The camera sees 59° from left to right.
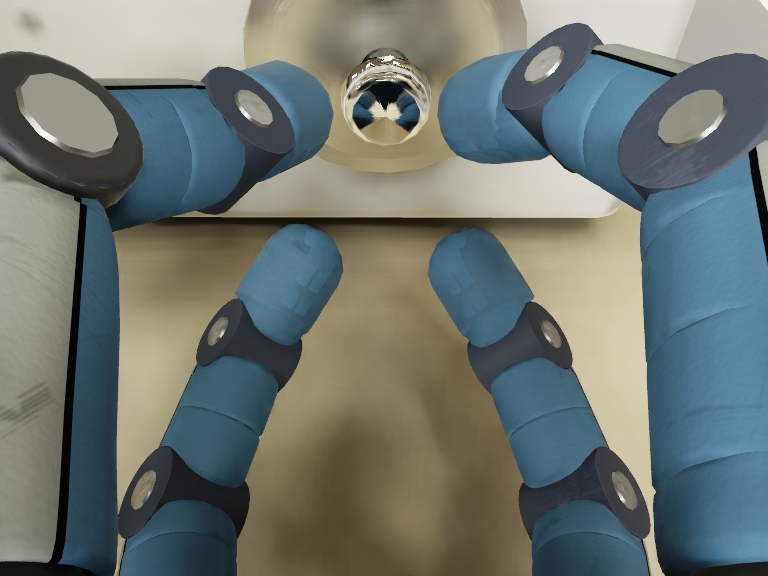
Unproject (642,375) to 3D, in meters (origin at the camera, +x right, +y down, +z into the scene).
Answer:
(0.070, 0.024, 0.184)

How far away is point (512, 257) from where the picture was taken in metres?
0.213

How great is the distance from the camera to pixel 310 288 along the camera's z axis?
0.141 m

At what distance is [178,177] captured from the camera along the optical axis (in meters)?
0.084

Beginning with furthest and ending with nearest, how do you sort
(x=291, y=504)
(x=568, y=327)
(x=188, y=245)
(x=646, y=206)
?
(x=188, y=245), (x=568, y=327), (x=291, y=504), (x=646, y=206)

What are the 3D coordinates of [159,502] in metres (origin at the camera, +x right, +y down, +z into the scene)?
(-0.039, 0.037, 0.118)

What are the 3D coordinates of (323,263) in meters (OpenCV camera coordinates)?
(-0.013, -0.005, 0.141)

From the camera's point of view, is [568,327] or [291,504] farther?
[568,327]

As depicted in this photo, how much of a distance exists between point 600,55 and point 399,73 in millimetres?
59

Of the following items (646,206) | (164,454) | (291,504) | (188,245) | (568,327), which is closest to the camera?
(646,206)

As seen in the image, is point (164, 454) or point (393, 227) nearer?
point (164, 454)

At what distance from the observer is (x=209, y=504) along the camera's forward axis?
12.1cm

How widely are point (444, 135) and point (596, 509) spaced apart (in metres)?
0.071

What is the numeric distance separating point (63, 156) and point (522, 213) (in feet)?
0.520

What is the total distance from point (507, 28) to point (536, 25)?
0.010 meters

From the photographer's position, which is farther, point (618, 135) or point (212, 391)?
point (212, 391)

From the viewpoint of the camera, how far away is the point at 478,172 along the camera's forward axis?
194 millimetres

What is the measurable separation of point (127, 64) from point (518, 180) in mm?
109

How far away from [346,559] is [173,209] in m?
0.096

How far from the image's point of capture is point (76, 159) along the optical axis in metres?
0.068

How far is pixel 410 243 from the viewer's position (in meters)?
0.217

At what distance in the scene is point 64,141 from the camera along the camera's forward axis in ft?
0.221

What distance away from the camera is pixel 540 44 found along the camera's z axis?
0.342ft
